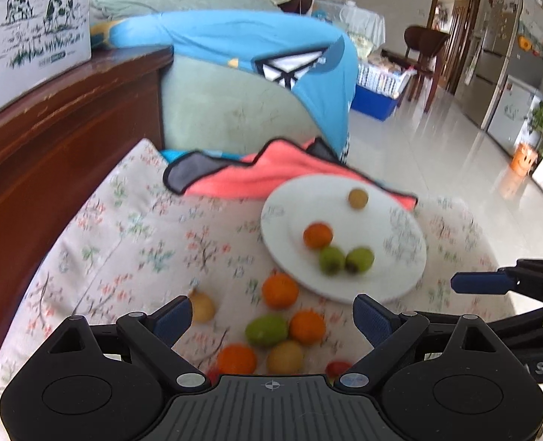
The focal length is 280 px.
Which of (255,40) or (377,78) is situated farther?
(377,78)

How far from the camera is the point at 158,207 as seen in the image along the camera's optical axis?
13.45 inches

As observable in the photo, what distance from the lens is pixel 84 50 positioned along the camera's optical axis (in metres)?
0.266

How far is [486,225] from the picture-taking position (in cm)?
100.5

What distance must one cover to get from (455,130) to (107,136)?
2.583m

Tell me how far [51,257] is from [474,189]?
1.693 metres

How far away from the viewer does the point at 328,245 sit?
294mm

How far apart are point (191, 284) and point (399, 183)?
1.076 m

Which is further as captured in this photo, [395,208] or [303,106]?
[303,106]

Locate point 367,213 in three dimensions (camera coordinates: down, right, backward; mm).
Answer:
(-10, 128, -357)

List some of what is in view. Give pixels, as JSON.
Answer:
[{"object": "printed white cardboard carton", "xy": [29, 29]}]

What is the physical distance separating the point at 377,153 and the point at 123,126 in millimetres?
1229

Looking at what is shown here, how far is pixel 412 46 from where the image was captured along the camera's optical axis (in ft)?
7.068

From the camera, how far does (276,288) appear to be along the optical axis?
23.8cm

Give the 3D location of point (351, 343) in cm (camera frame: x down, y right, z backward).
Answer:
(11.0, 7.2, -22.6)

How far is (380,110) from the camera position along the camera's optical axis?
162.6 cm

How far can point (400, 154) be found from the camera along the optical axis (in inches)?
52.67

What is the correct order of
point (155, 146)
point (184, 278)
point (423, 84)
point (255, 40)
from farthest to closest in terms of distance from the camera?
point (423, 84) > point (155, 146) > point (255, 40) > point (184, 278)
